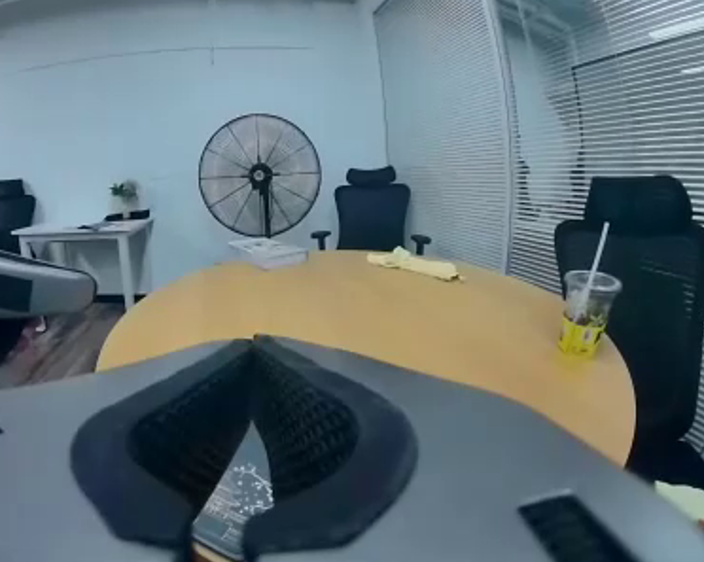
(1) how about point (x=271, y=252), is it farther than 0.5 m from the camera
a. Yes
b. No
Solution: a
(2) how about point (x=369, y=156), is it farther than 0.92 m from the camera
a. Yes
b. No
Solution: a
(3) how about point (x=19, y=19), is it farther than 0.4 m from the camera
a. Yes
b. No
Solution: a
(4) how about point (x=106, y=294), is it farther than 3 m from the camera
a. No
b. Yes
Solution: a
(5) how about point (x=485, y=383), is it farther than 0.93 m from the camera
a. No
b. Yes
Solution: a
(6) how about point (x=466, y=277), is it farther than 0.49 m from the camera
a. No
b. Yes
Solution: b
